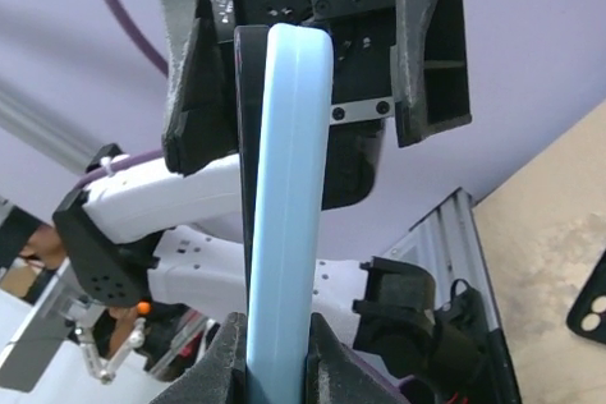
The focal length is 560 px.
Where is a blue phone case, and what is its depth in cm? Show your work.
Position in the image: (302, 47)
Opposite edges: (250, 292), (311, 295)
Size in pixels = √((311 - 250)² + (295 - 292)²) = 61 px
True size ≈ 1.1 cm
Distance from the camera = focal length × true size / size in pixels = 560 × 1.1 / 61 = 10.1 cm
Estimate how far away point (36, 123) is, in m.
0.758
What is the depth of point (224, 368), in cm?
10.1
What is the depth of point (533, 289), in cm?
54.9
